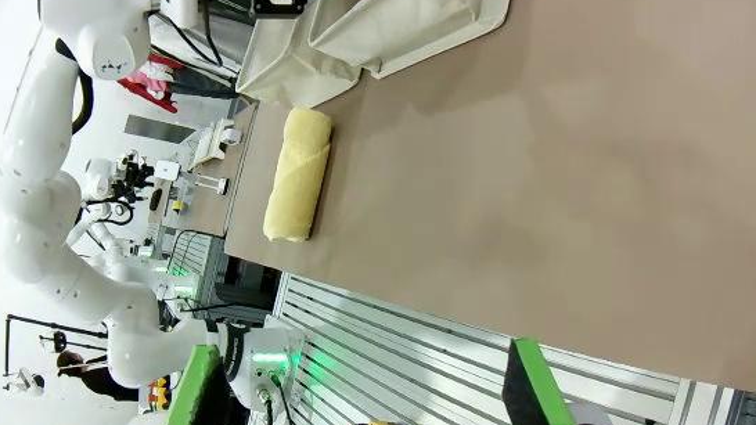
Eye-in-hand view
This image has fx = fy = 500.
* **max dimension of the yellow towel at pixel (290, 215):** 212 millimetres
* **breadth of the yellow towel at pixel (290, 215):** 76 millimetres
